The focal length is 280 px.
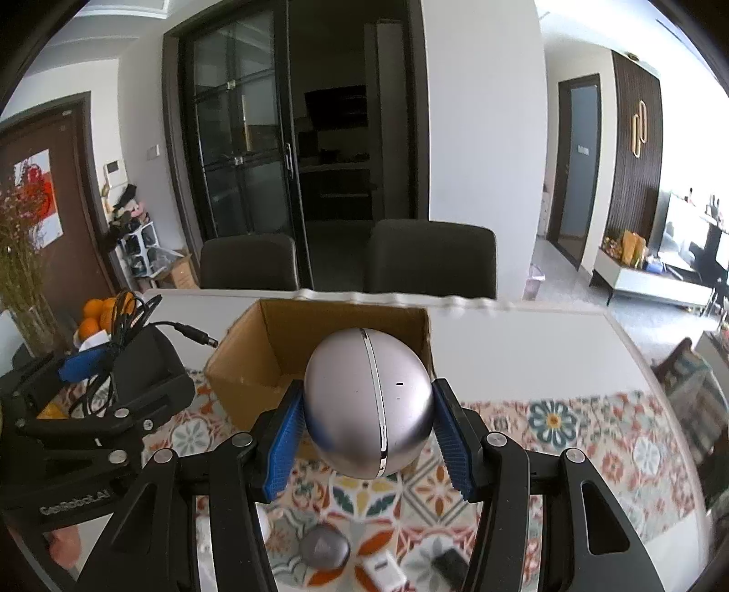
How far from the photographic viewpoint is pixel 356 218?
10.841 feet

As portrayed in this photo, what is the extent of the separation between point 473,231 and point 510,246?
78.8 centimetres

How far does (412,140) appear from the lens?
123.2 cm

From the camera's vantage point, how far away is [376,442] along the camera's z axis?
8.7 centimetres

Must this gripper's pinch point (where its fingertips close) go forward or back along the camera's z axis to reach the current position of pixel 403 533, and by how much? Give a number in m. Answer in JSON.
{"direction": "forward", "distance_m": 0.112}

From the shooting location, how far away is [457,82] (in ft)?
2.97

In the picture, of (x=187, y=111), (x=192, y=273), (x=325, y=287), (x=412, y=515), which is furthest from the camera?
(x=325, y=287)

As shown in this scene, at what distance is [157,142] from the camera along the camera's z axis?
1.18 m

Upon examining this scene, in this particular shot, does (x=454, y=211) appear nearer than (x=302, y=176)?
Yes

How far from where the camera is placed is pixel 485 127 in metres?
1.01

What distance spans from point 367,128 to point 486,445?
342.2 cm

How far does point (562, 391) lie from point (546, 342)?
0.423 feet

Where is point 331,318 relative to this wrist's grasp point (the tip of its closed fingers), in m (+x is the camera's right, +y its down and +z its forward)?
(-0.048, -0.030, 0.223)

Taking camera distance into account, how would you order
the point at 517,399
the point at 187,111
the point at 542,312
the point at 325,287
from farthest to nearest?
the point at 325,287 > the point at 187,111 > the point at 542,312 > the point at 517,399

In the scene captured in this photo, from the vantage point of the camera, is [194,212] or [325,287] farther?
[325,287]

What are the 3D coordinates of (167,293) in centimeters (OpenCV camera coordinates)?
(-64.2, -6.3, 73.1)

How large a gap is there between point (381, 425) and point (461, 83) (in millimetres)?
1421

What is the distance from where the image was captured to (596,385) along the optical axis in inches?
14.63

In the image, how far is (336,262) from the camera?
2459mm

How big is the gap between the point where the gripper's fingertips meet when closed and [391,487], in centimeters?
24.0

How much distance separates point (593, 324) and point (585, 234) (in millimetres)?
2424

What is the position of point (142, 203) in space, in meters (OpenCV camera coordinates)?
(-1.644, -0.802, 1.428)

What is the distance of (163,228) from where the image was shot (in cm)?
154.0

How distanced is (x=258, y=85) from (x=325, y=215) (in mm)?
2240

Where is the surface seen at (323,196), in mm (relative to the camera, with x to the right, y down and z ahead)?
(-554, -1440, 3201)

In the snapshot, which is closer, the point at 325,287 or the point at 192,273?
the point at 192,273

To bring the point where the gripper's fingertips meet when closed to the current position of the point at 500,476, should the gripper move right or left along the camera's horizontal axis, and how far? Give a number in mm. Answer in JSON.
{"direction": "right", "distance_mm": 32}
